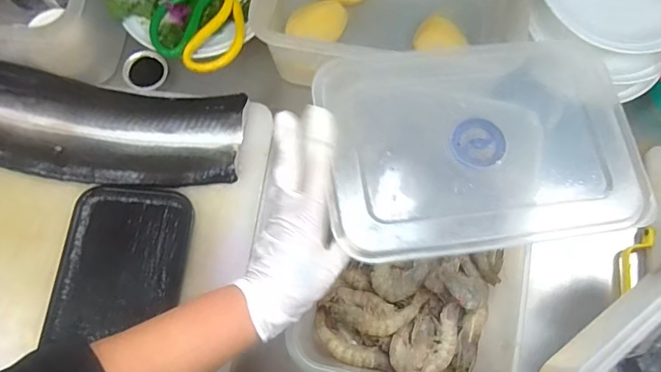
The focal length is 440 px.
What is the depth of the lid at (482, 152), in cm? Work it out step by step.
Endpoints: (331, 199), (642, 160)
Real size ≈ 30.5 cm
Size in the image = √((642 - 331)² + (199 - 160)²) = 313 px
Depth = focal length × real size / size in the image = 440 × 30.5 / 313 = 42.9 cm
